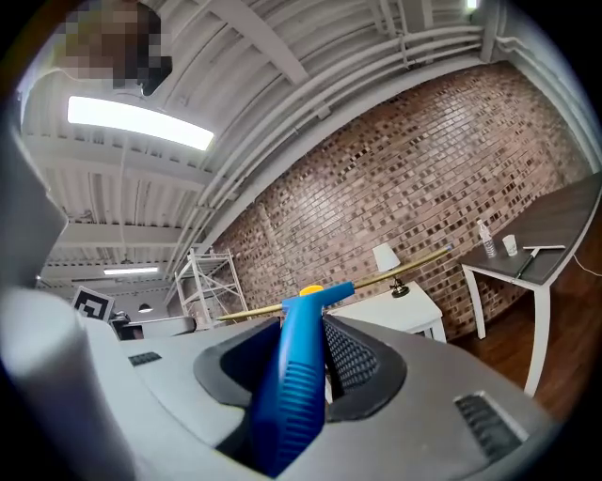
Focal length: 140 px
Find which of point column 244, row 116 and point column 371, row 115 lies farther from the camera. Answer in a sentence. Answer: I'd go with point column 244, row 116.
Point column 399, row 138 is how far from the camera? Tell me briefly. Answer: Looks like 1.00 meters.
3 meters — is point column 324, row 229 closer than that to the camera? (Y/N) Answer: Y
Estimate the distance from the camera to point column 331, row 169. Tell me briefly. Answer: Around 1.33 meters.
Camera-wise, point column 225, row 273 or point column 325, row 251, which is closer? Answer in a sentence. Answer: That's point column 325, row 251.
